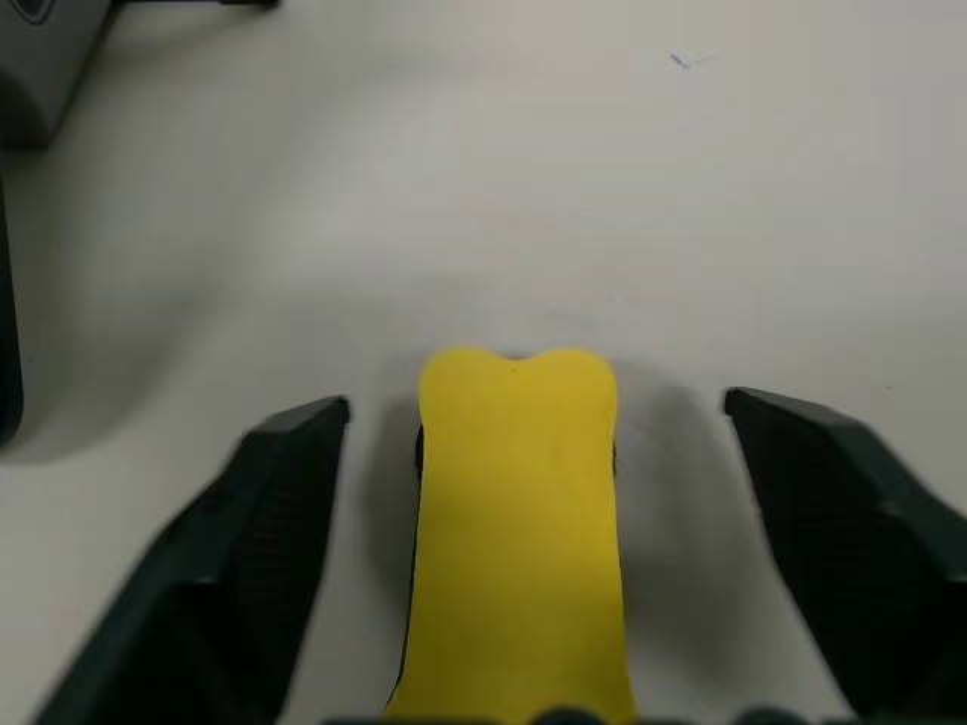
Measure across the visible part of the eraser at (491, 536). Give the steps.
Physical size ≈ 3.0 cm
Edges: (416, 536), (617, 536)
Size in the image = 617 − 416 = 201 px
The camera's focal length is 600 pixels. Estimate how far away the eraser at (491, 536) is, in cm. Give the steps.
Distance = focal length × physical size ÷ size in the image = 600 × 3.0 ÷ 201 = 9.0 cm
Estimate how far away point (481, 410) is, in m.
0.096
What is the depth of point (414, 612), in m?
0.084
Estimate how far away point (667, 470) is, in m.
0.107
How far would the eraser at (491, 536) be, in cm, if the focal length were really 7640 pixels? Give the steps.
Distance = focal length × physical size ÷ size in the image = 7640 × 3.0 ÷ 201 = 114.0 cm
